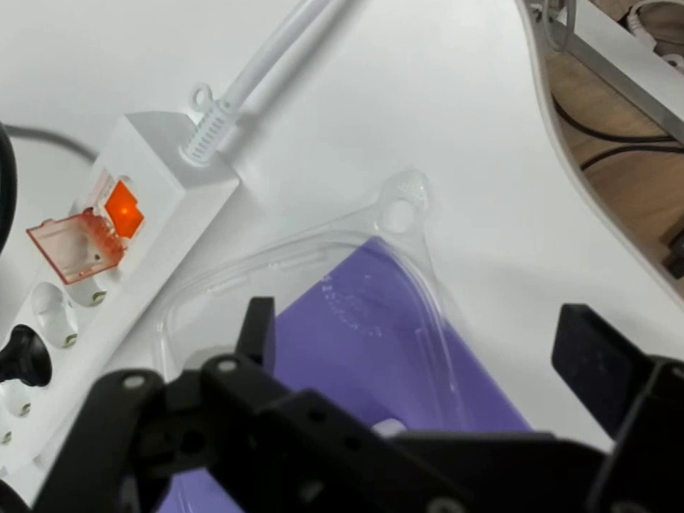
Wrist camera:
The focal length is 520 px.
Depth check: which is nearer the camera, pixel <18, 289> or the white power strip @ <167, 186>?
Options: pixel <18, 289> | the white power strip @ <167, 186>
the white power strip @ <167, 186>
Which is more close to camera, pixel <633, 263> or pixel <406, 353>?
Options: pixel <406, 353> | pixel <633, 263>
pixel <633, 263>
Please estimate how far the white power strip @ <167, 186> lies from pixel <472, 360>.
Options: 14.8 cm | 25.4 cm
14.8 cm
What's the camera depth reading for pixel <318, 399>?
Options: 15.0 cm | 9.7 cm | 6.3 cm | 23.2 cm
9.7 cm
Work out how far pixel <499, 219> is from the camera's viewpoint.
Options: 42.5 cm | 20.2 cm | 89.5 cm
20.2 cm
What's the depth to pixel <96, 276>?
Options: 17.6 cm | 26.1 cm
26.1 cm
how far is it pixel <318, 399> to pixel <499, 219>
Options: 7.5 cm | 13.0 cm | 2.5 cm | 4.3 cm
13.0 cm
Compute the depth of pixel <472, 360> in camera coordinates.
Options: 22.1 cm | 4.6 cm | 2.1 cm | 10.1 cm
22.1 cm
